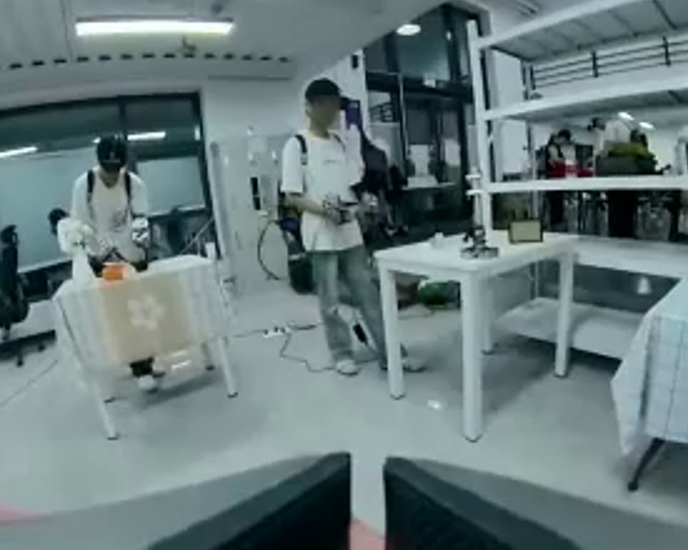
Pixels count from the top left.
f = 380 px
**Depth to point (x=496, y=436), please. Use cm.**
The camera is 141.8 centimeters from point (x=496, y=436).

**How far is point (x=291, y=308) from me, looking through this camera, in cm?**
358.5 centimeters, roughly.

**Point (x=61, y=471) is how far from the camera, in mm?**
Its depth is about 1470 millimeters.

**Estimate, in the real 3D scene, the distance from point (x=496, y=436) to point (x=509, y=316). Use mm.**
I get 980 millimeters.

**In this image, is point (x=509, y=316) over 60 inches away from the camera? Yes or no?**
yes

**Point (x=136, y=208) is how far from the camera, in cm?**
Depth: 219.5 centimeters.

